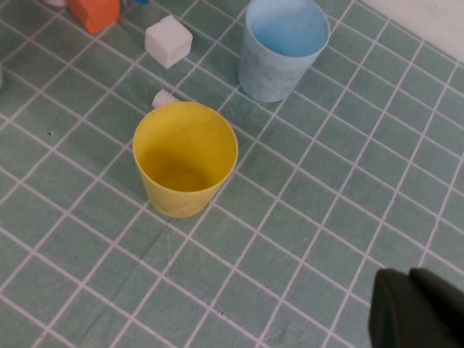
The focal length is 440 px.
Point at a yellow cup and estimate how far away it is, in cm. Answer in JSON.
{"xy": [185, 146], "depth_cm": 39.3}
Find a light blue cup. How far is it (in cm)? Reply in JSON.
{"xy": [287, 32], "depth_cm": 44.7}
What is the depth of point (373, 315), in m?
0.114
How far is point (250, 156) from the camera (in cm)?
43.7
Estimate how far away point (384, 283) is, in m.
0.105
